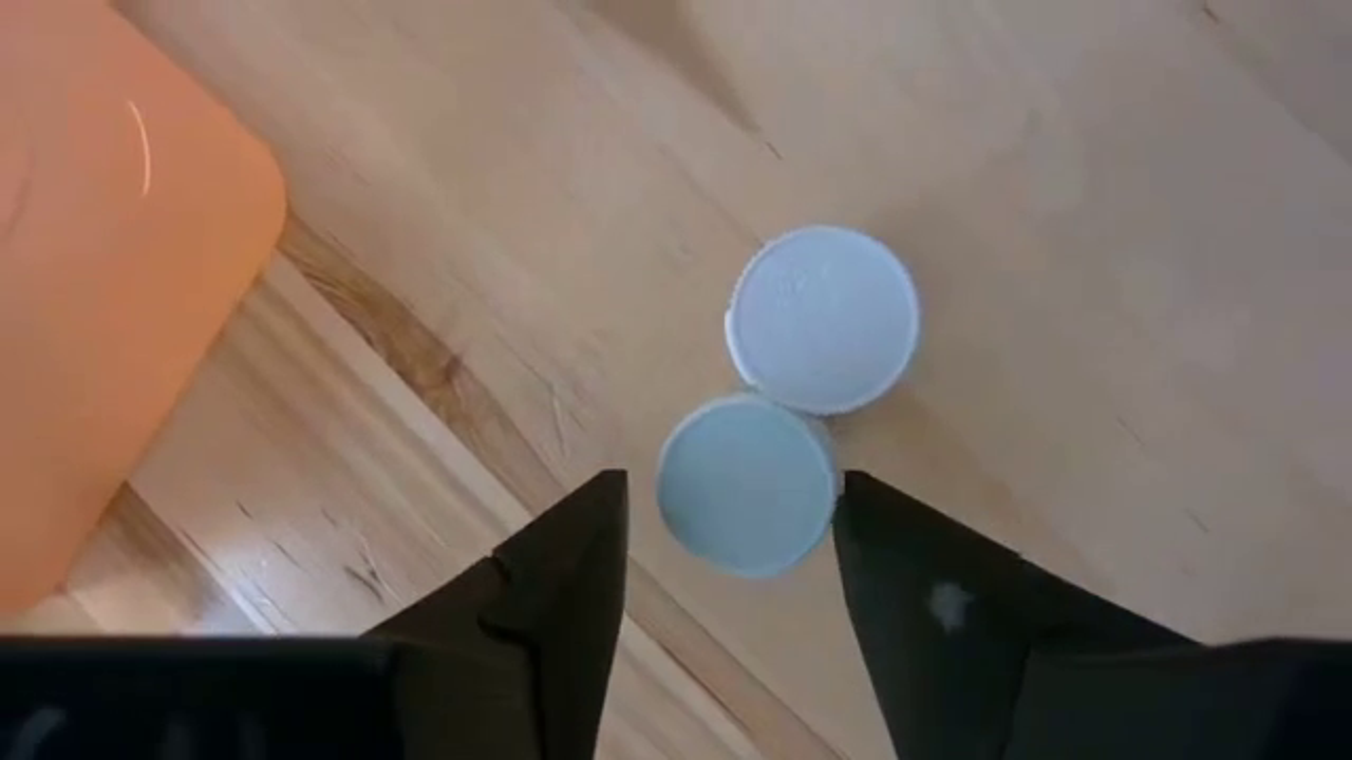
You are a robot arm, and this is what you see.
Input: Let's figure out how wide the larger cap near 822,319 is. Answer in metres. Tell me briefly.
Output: 0.026 meters wide.
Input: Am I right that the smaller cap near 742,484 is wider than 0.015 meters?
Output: yes
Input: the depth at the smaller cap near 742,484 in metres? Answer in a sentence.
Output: It's roughly 0.099 meters from the lens.
